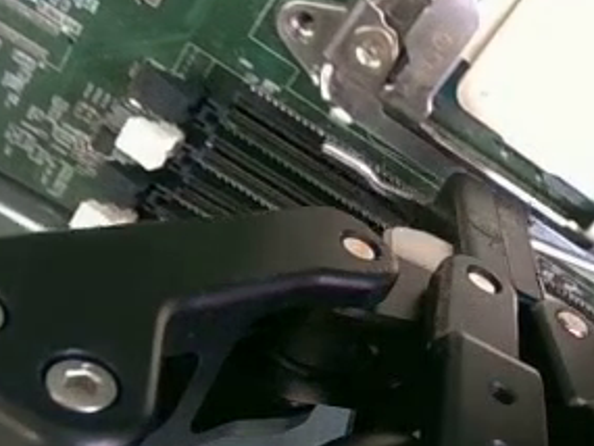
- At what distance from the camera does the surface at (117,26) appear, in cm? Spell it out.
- Sixteen centimetres.
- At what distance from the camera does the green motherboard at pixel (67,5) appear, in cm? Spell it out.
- Sixteen centimetres.
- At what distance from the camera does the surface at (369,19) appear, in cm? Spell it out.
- Fifteen centimetres.
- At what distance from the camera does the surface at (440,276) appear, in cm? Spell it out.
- Twelve centimetres.
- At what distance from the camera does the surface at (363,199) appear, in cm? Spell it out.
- Seventeen centimetres.
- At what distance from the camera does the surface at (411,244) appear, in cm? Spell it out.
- Thirteen centimetres.
